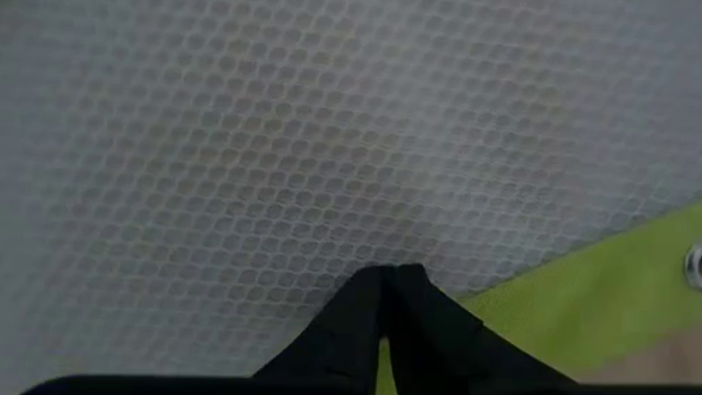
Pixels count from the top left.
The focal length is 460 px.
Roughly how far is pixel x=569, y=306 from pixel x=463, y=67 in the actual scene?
That's roughly 5.9cm.
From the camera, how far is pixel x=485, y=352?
Around 6.4cm.
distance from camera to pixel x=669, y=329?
I'd estimate 10.8cm.
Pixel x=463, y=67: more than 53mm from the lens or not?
yes
